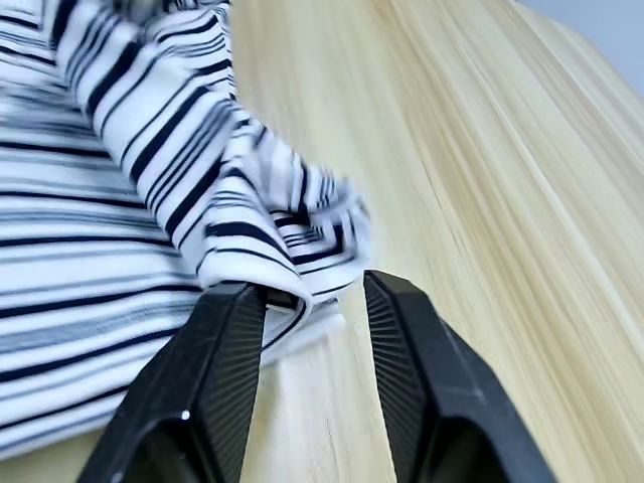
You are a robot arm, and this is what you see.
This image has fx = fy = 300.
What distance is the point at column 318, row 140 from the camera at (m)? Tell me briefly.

About 0.198 m.

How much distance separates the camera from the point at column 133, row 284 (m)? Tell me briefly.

Roughly 0.109 m.

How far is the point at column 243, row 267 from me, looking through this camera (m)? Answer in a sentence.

That's 0.088 m.

